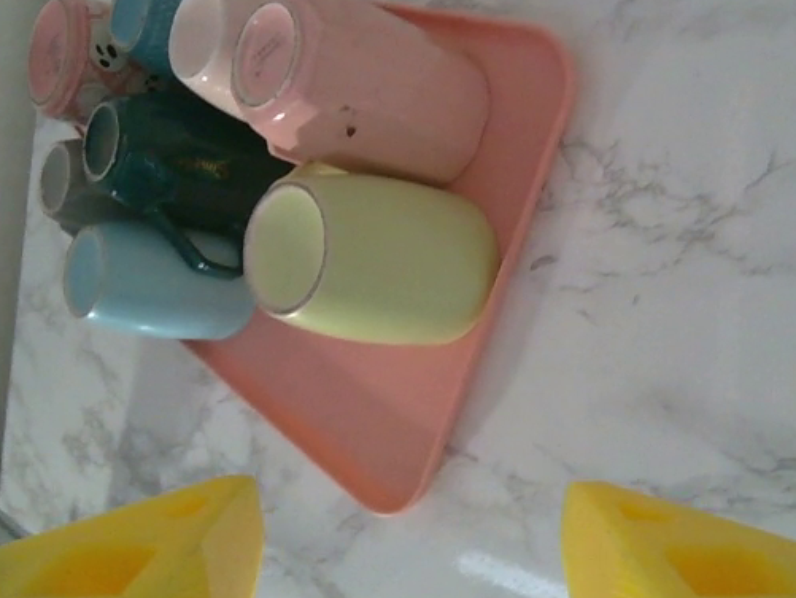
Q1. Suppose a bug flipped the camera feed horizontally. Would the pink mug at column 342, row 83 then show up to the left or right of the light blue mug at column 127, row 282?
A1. left

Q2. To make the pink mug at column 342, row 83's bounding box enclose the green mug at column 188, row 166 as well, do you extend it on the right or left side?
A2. left

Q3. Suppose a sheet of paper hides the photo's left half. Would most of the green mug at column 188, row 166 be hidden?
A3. yes

